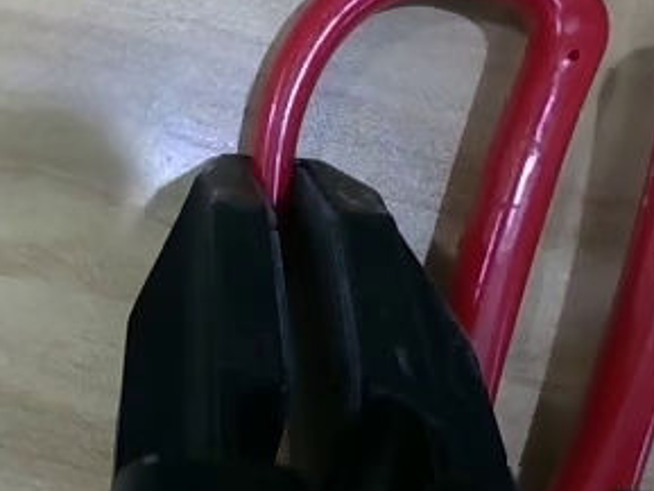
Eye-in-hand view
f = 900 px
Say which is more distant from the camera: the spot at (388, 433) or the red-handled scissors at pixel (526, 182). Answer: The red-handled scissors at pixel (526, 182).
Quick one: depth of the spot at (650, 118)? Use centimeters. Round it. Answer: Approximately 14 centimetres.
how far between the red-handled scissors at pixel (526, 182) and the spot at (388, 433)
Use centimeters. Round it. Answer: Approximately 5 centimetres.
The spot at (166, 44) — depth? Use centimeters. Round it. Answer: Approximately 12 centimetres.
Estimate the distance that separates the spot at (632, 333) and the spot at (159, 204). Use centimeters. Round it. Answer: Approximately 7 centimetres.
